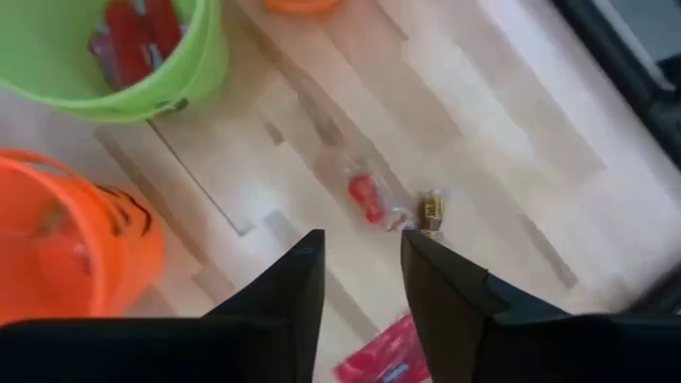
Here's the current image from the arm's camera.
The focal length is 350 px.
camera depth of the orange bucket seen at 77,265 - 0.294 m
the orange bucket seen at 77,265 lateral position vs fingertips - left 0.237 m
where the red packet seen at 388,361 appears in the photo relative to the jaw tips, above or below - below
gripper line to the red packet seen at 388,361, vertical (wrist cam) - down 0.203 m
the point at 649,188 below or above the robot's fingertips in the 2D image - above
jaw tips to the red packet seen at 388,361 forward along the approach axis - 0.146 m
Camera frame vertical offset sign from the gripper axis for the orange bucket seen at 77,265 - down
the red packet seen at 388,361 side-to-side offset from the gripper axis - right 0.034 m
